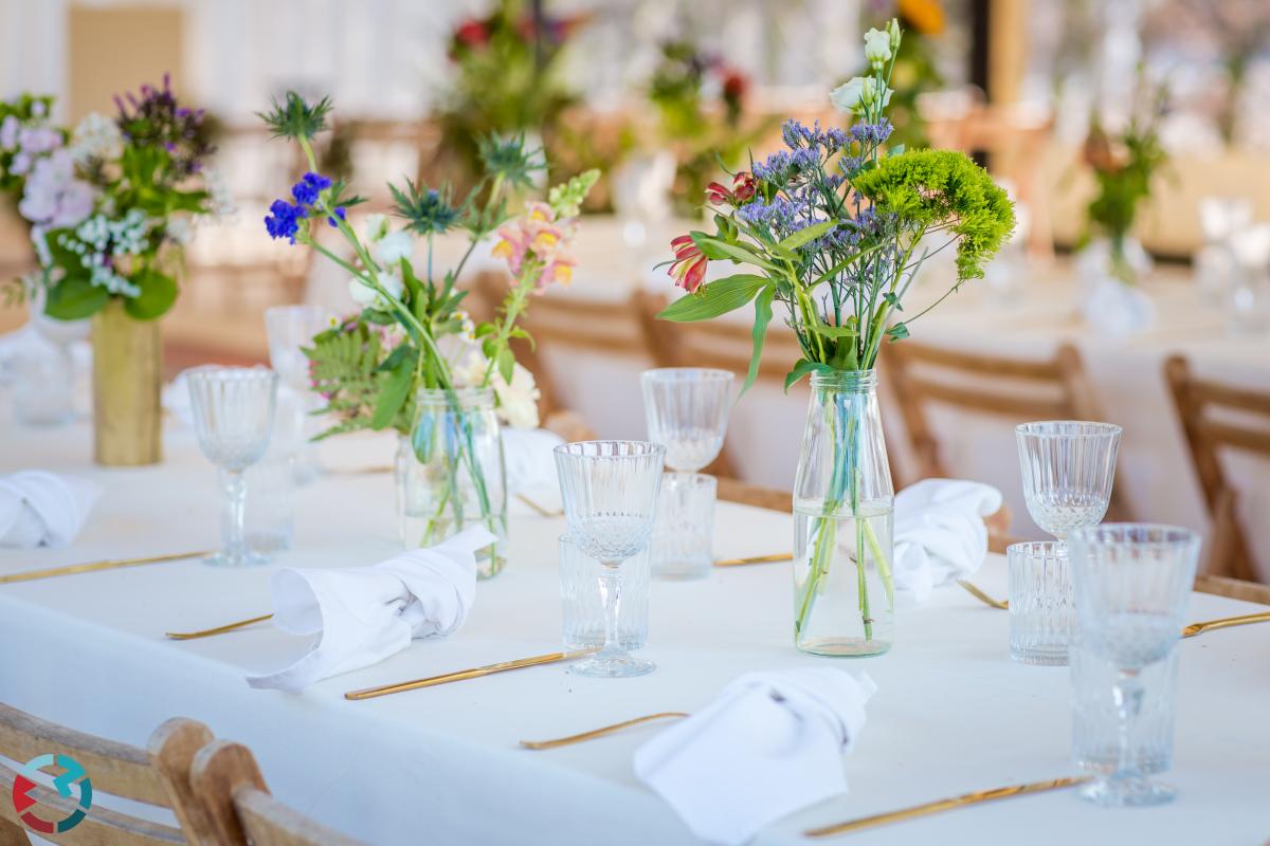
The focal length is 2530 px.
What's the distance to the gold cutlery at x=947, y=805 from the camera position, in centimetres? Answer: It's roughly 145.9 cm from the lens.
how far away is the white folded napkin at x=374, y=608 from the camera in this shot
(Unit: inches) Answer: The camera is 68.1 in from the white folded napkin at x=374, y=608.
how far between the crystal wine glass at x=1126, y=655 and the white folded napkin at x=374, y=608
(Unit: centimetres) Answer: I get 53.4 cm.
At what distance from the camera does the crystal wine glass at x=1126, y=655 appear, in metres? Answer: The camera is 1.466 m from the crystal wine glass at x=1126, y=655.
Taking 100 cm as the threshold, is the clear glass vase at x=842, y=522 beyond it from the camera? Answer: yep
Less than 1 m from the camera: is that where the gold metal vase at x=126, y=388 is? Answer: nope
